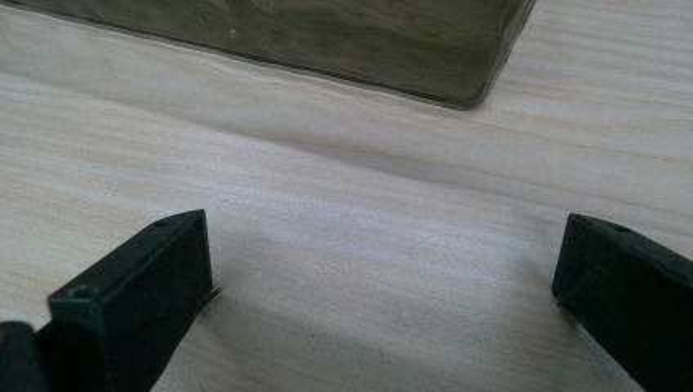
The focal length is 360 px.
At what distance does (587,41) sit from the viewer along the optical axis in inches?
5.75

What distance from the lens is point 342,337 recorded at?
3.74 inches

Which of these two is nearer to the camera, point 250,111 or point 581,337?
point 581,337

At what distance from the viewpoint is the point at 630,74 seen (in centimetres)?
13.8

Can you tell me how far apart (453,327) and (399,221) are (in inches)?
1.32

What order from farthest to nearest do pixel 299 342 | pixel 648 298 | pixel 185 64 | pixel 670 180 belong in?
pixel 185 64, pixel 670 180, pixel 299 342, pixel 648 298

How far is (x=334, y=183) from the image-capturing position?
0.115 m

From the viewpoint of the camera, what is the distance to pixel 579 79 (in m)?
0.137

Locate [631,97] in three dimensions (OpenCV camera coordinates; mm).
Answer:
(108, -37, 133)

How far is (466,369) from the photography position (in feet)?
0.301

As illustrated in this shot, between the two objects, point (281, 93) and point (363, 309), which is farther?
point (281, 93)

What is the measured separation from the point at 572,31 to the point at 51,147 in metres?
0.205

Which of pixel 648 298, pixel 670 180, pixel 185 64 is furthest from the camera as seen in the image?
pixel 185 64

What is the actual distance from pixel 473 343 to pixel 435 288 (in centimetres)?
1.7

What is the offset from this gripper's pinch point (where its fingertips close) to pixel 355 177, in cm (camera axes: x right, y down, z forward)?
(-0.6, -1.3, 0.4)

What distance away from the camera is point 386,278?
102 millimetres

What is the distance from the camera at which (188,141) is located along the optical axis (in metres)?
0.122

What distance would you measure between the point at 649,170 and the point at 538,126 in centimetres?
3.8

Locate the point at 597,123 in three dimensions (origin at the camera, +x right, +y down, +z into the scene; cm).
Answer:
(9.1, -2.6, 12.7)

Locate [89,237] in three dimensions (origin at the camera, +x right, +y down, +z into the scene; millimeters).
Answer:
(-77, 13, 106)

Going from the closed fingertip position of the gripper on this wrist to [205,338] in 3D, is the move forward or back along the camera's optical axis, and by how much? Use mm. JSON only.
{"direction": "back", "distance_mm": 18}

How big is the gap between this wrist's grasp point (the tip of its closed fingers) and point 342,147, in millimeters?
26

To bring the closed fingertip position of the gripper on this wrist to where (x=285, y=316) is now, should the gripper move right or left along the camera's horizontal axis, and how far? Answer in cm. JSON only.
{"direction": "left", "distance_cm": 2.5}

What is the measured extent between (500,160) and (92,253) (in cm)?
13.1

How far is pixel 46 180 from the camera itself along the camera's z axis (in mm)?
115

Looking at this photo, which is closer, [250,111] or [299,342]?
[299,342]

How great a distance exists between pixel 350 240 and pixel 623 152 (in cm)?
10.0
